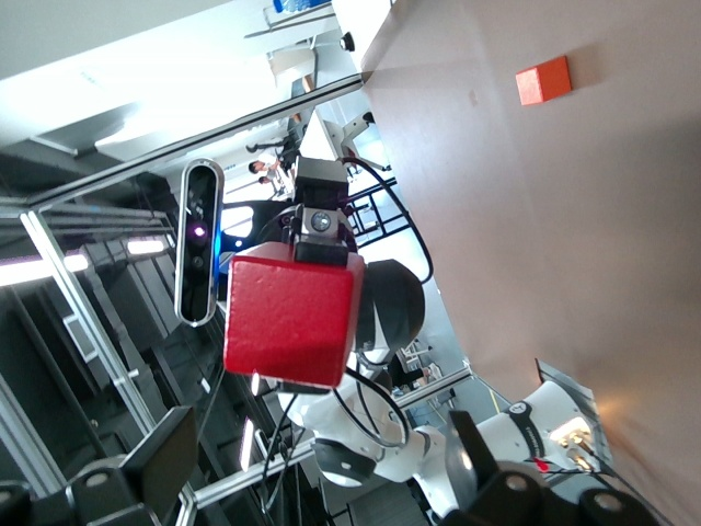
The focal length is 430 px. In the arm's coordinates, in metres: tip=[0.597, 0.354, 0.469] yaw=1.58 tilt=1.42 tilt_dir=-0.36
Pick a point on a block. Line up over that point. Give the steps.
Block: pixel (290, 312)
Where the gripper would land: right of the image
Offset right in the image ≈ -0.049 m
Offset up in the image ≈ -0.025 m
Image right, in the arm's axes = (cos(yaw), sin(yaw)) = (cos(1.58), sin(1.58)) = (-0.009, 1.000)
Image up, in the arm's axes = (-sin(yaw), cos(yaw)) = (-1.000, -0.009)
Move = offset right × image right + offset up × image up = -0.049 × (-0.009, 1.000) + (-0.025) × (-1.000, -0.009) = (0.025, -0.049) m
New position = tip + move = (0.597, 0.354) + (0.025, -0.049) = (0.622, 0.305) m
Length of the move = √(0.025² + (-0.049)²) = 0.055 m
Lined up already (within 0.02 m)? 0.055 ≥ 0.02, so no
